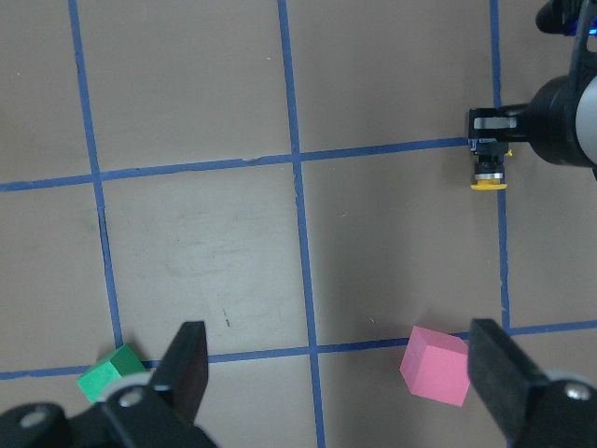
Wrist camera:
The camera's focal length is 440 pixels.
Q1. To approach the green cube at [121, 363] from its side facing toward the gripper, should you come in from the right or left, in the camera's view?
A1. right

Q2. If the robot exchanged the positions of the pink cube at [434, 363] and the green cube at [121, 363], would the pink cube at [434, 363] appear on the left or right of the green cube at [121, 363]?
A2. left

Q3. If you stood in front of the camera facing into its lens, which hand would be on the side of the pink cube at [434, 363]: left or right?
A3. left

